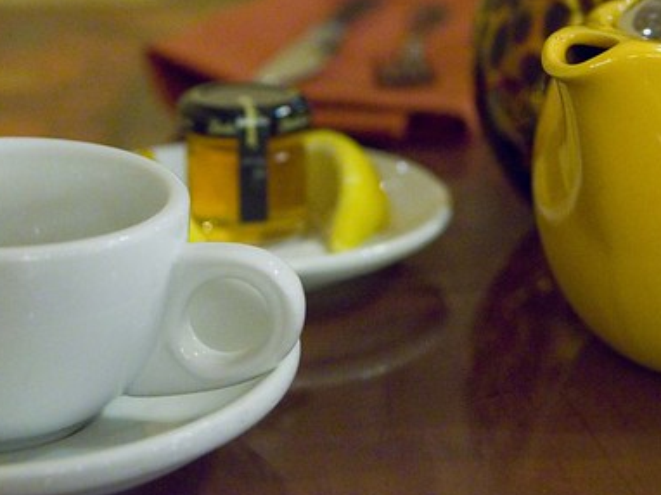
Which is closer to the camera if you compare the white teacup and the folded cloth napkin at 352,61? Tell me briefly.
The white teacup sits closer.
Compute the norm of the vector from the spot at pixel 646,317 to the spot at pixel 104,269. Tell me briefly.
Just about 17.1 cm.
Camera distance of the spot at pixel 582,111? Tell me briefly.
Approximately 56.3 cm.
